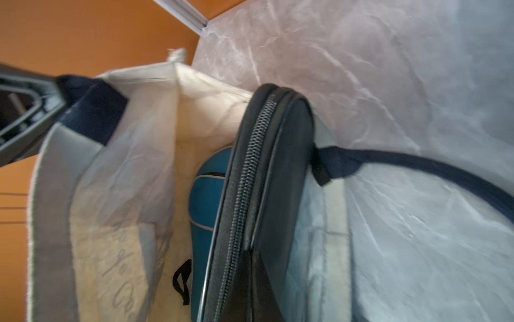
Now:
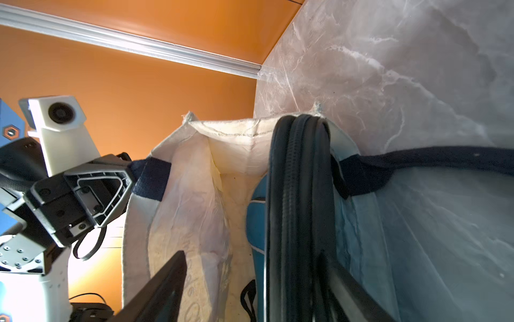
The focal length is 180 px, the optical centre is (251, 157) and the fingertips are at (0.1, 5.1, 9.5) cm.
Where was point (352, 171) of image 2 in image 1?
[328, 159]
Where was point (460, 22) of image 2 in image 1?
[420, 75]
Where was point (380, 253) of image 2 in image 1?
[343, 223]
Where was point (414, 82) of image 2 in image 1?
[382, 105]
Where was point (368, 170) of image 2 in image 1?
[342, 160]
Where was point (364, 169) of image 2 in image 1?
[339, 159]
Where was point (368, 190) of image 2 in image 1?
[339, 176]
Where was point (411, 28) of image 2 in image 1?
[388, 63]
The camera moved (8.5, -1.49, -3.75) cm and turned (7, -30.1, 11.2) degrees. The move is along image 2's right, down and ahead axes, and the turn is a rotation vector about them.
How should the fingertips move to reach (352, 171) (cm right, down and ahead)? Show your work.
Same point in image 1: (328, 159)
Lens distortion: small
Without the rotation = (328, 159) rotated by (-7, 30.1, -11.2) degrees = (493, 153)
Parallax in x = 493 − 352 = 141 px
Pixels from centre = 493 − 251 = 242 px
Depth = (focal length × move right − pixels from centre × move ahead) ÷ parallax = (180 × 8.5 − 242 × (-3.75)) ÷ 141 = (1530 − (-907.5)) ÷ 141 = 2437.5 ÷ 141 = 17.3 cm
Right of the camera = (x − centre x) × depth ÷ focal length = (352 − 251) × 17.3 ÷ 180 = 9.7 cm
Down from the camera = (y − centre y) × depth ÷ focal length = (171 − 157) × 17.3 ÷ 180 = 1.3 cm
From the fingertips = (right, down, depth) − fingertips = (9.7, 1.3, 17.3) − (0.1, 5.1, 9.5) = (9.6, -3.8, 7.8) cm
Between the fingers? no
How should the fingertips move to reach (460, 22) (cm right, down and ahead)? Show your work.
Same point in image 1: (420, 75)
Lens distortion: small
Without the rotation = (420, 75) rotated by (-7, 30.1, -11.2) degrees = (716, -62)
Parallax in x = 716 − 460 = 256 px
Pixels from centre = 716 − 251 = 465 px
Depth = (focal length × move right − pixels from centre × move ahead) ÷ parallax = (180 × 8.5 − 465 × (-3.75)) ÷ 256 = (1530 − (-1743.75)) ÷ 256 = 3273.75 ÷ 256 = 12.8 cm
Right of the camera ≈ 14.9 cm
Down from the camera ≈ -8.9 cm
From the fingertips = (right, down, depth) − fingertips = (14.9, -8.9, 12.8) − (0.1, 5.1, 9.5) = (14.8, -14.0, 3.3) cm
Between the fingers? no
